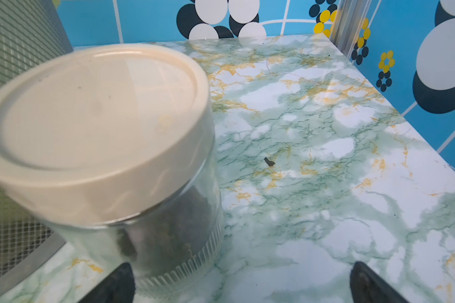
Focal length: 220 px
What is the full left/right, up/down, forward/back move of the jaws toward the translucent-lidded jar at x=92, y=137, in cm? About 4.9 cm left, 5.8 cm up and 0.6 cm forward.
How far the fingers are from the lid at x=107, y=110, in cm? Something like 8.1 cm.
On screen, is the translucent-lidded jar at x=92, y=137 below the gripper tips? No.
